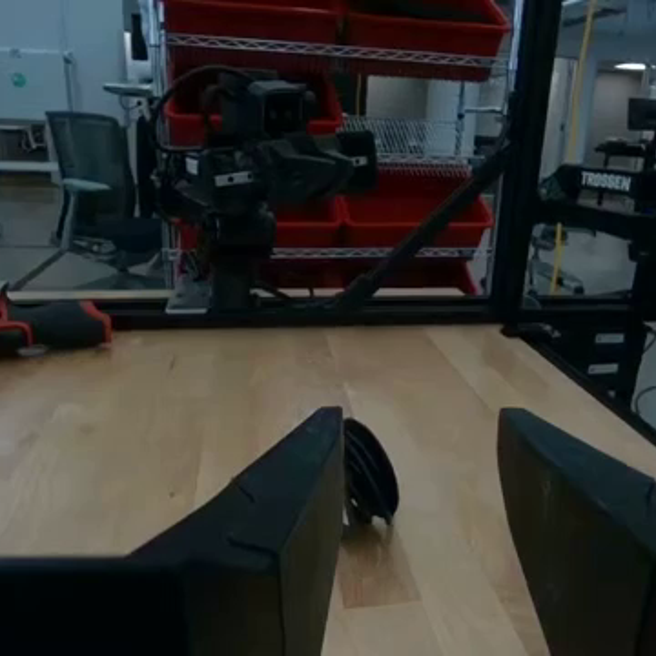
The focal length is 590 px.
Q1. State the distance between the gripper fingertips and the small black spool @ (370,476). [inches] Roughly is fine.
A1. approx 11 in

